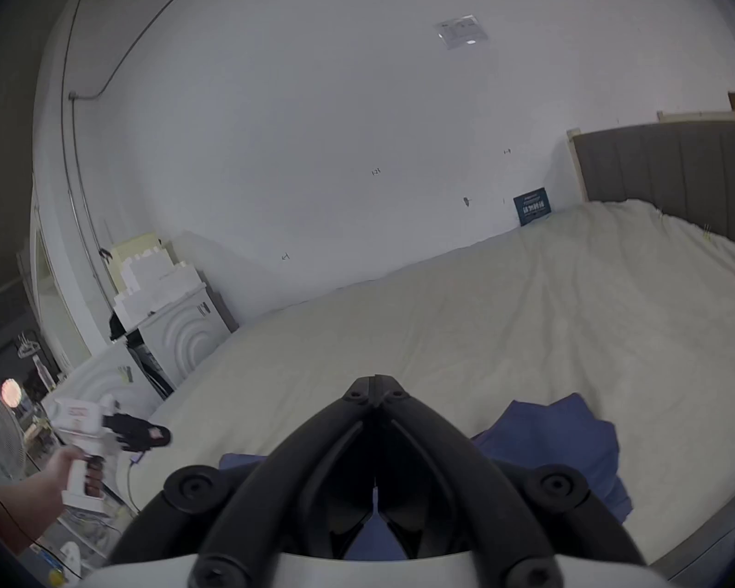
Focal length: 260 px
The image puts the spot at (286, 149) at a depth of 45.2 inches.
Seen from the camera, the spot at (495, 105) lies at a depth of 34.6 inches.
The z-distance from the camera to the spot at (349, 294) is 45.7 inches.
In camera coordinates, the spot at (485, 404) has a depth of 14.7 inches.
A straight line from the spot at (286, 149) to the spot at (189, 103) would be 33.6 inches long.
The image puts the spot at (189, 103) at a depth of 43.1 inches.
